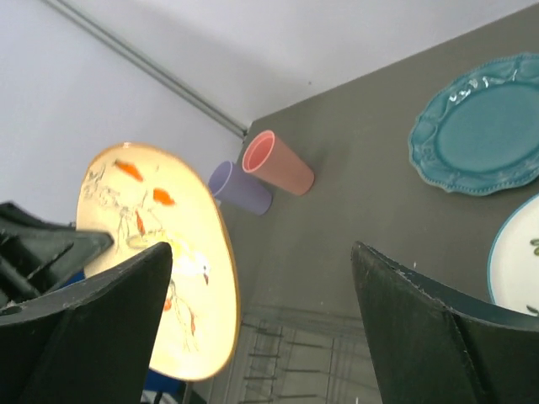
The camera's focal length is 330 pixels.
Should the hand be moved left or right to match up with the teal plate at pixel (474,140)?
Confirmed: right.
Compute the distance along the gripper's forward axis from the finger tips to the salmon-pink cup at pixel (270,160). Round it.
Approx. 35 centimeters.
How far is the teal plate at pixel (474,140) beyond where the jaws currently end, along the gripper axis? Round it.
Approx. 26 centimeters.
